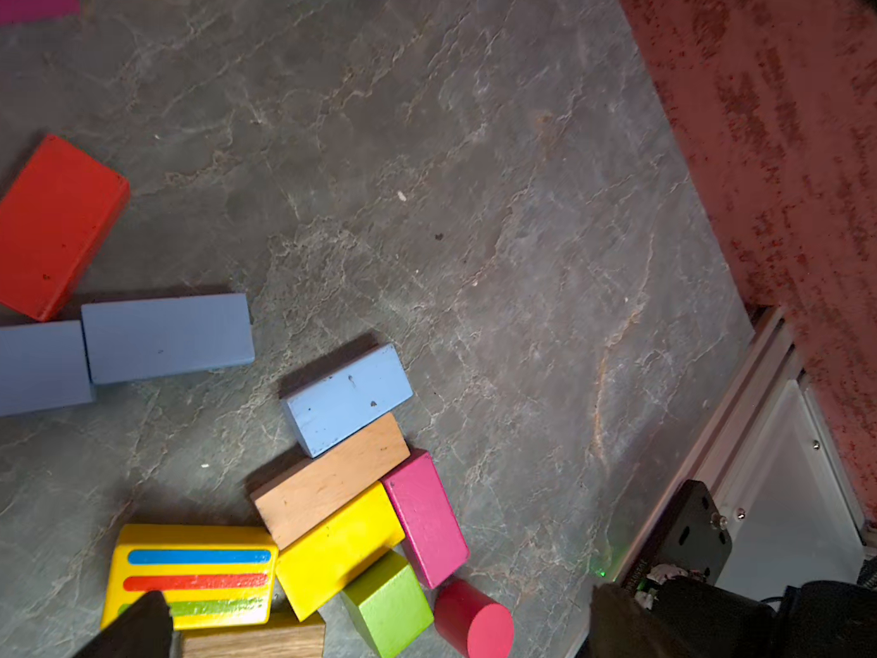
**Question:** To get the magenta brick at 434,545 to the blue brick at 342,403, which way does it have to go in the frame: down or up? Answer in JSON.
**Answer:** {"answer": "up"}

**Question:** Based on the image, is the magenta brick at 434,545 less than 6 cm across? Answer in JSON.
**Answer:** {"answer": true}

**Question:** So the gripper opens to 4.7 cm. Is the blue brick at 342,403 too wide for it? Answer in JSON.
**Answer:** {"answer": false}

